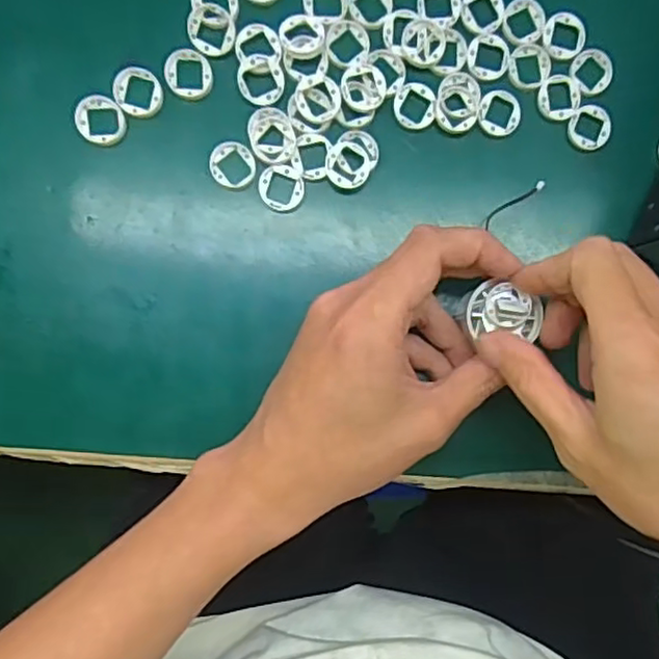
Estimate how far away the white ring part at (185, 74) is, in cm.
32.2
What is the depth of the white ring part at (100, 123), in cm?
32.1
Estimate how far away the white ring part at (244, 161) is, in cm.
32.9
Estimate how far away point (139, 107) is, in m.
0.319
